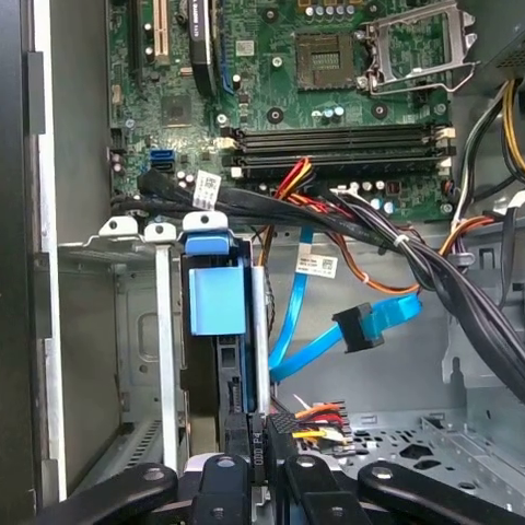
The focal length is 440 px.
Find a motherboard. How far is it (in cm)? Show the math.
Location: (234, 90)
Edge pixels: (111, 111), (448, 111)
Apparent size = 448 - 111 = 337 px
Real size ≈ 24.3 cm
Depth = focal length × real size / apparent size = 440 × 24.3 / 337 = 31.7 cm
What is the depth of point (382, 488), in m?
0.102
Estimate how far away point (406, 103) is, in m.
0.310
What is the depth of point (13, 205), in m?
0.155
